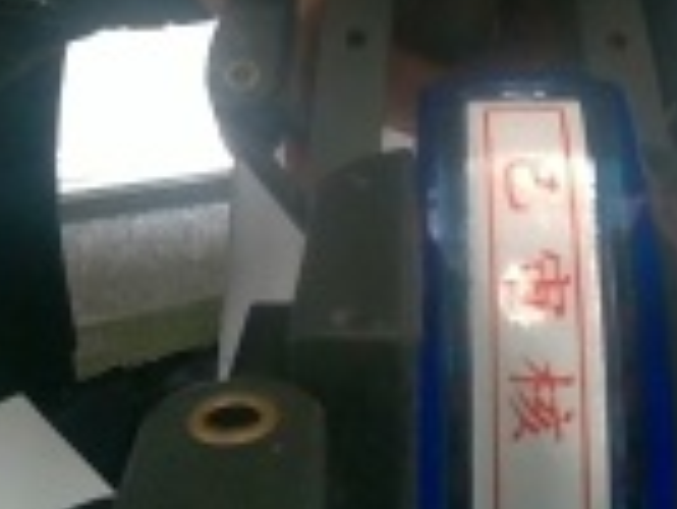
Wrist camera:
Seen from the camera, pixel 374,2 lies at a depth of 6in.
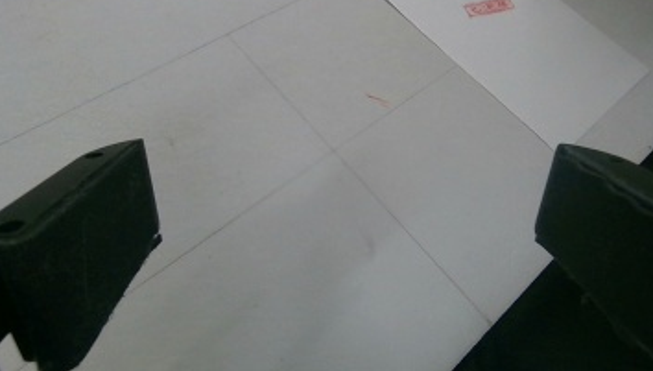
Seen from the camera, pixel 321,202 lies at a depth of 7in.
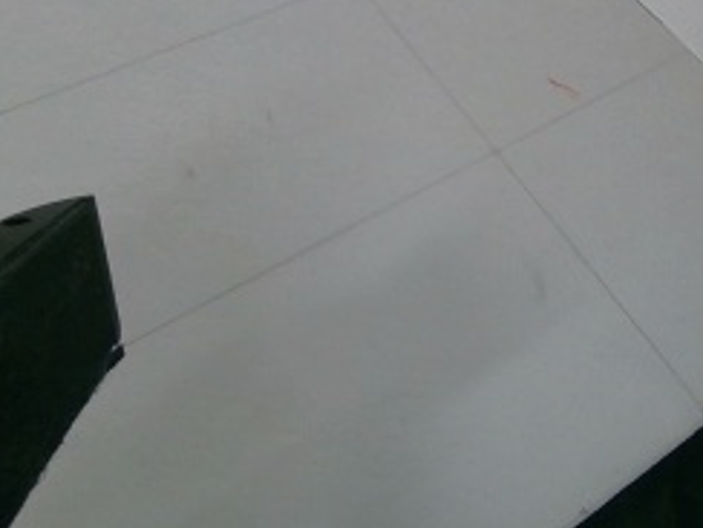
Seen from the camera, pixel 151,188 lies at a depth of 8in.
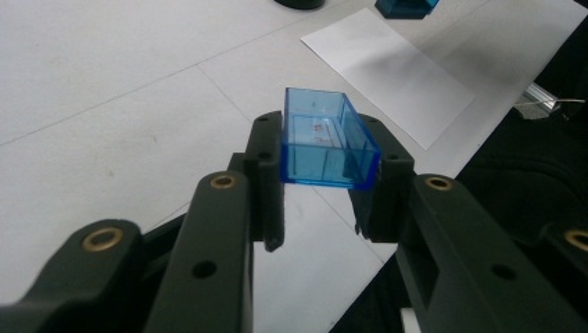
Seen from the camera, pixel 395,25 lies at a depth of 13in.
